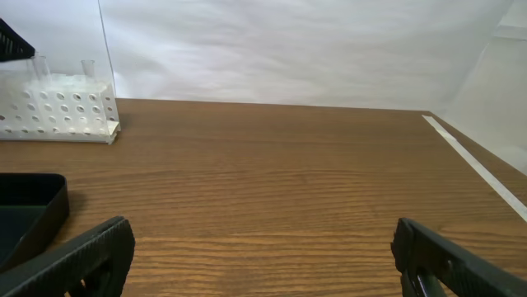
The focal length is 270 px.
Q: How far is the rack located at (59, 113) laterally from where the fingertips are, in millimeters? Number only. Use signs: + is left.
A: +313
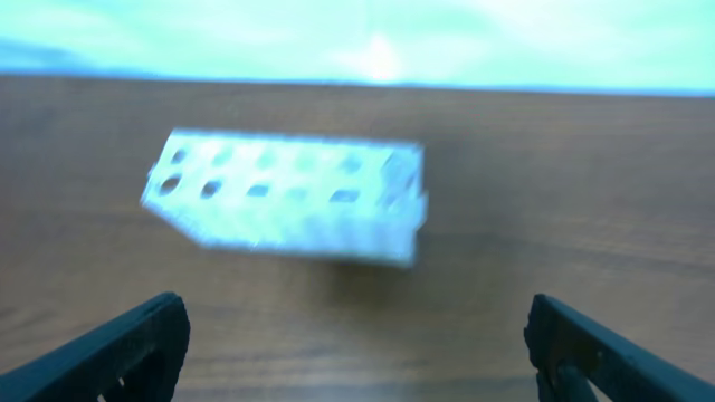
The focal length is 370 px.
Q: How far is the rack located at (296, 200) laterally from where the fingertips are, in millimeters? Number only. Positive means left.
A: +40
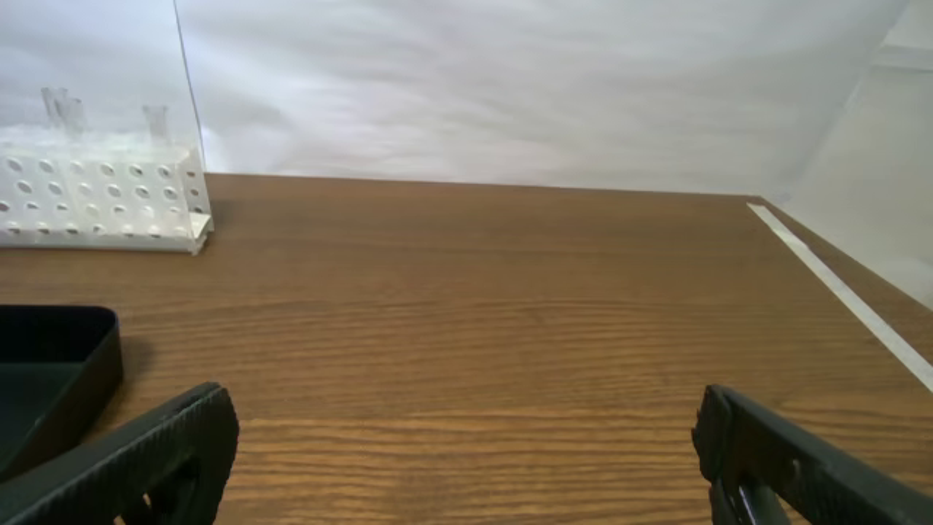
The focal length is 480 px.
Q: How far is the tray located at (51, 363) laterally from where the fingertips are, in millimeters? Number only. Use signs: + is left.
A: +275
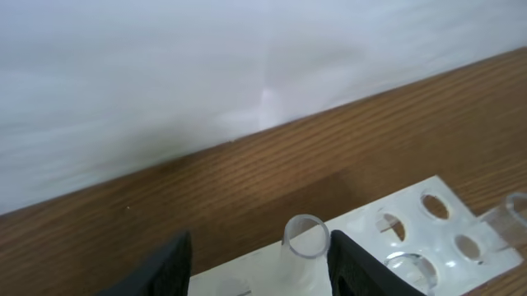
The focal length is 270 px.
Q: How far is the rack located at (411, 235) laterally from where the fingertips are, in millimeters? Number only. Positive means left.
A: -76
